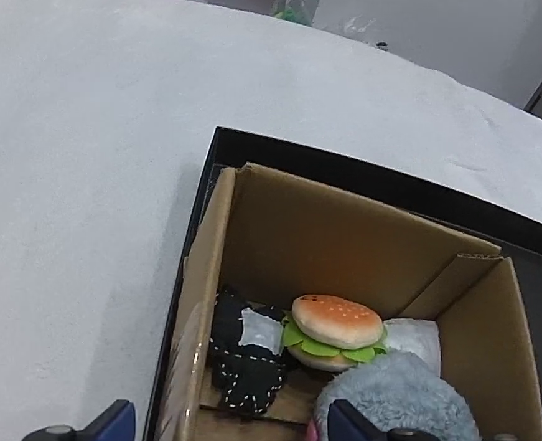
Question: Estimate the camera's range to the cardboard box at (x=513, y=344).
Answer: roughly 0.192 m

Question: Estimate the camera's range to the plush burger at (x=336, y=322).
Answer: roughly 0.208 m

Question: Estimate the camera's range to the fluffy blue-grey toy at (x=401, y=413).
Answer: roughly 0.169 m

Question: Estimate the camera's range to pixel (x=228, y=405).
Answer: roughly 0.200 m

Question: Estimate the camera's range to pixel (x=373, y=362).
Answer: roughly 0.194 m

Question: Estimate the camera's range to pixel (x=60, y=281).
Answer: roughly 0.246 m

